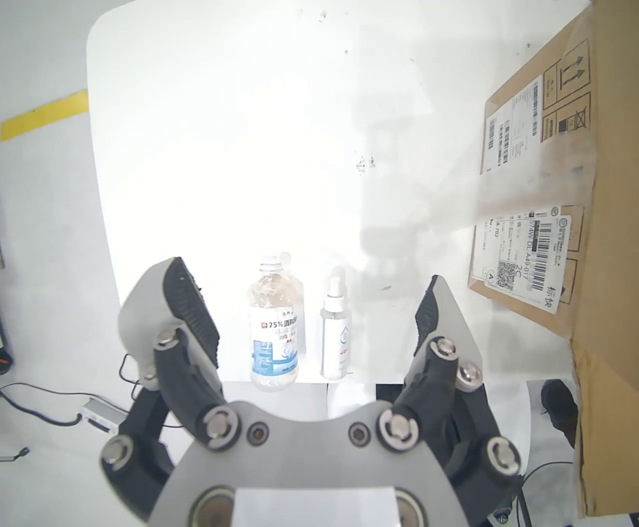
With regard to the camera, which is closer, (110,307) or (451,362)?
(451,362)

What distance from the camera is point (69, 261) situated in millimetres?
1092

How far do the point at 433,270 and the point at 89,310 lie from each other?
1.497 metres

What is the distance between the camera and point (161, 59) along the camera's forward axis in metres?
0.315

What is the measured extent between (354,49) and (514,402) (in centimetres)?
88.3

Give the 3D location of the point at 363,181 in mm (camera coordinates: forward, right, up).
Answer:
(309, 68, 110)

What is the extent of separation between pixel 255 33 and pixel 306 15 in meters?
0.070

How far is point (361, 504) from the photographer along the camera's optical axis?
0.142 feet

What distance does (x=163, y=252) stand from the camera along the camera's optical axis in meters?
0.362

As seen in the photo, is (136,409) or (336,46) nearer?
(136,409)

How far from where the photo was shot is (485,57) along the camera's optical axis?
265 mm

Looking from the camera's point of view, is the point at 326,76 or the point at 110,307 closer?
the point at 326,76

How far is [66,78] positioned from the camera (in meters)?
0.953

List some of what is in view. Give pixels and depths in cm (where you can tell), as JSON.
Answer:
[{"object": "slimmer spray bottle", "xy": [335, 330], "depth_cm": 31.1}, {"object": "clear labelled bottle", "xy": [274, 324]}]

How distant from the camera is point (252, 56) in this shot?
0.300 metres

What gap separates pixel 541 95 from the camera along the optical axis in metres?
0.173

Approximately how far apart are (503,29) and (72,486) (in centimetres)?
277.0

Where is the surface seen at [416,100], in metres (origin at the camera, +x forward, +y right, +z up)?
(0.285, 0.130, 0.204)
